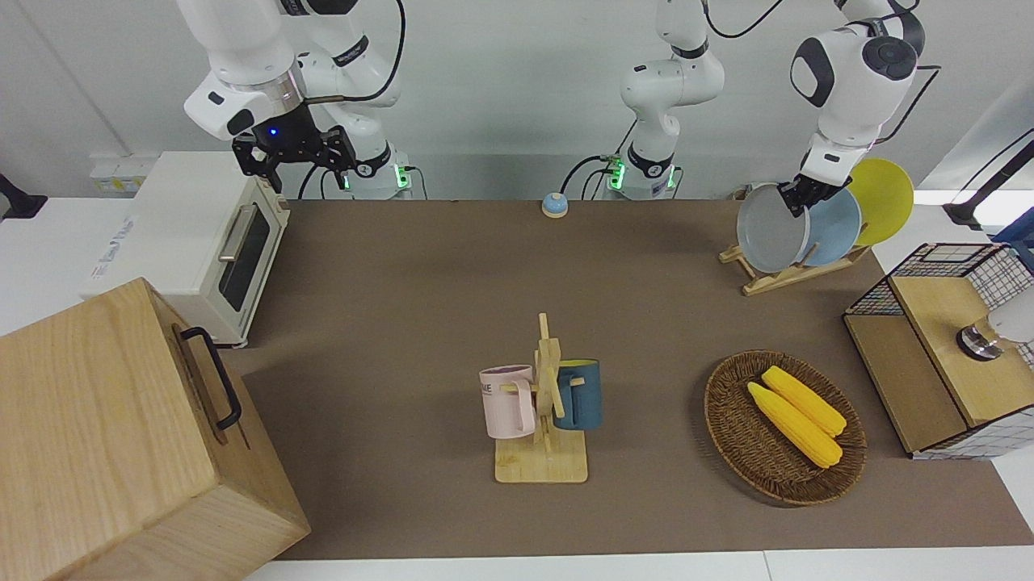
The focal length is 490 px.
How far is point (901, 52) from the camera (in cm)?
66.7
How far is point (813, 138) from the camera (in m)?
0.798
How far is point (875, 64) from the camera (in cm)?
66.7
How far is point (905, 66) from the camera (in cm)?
66.2
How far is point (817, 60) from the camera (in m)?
0.741
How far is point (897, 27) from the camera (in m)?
0.732
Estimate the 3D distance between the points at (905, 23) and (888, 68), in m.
0.141
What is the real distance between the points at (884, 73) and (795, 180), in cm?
24.7
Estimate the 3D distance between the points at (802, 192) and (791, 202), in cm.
2.6
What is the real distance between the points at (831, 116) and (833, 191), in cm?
21.5
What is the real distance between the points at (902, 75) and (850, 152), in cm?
13.1
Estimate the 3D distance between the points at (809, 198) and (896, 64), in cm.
28.3
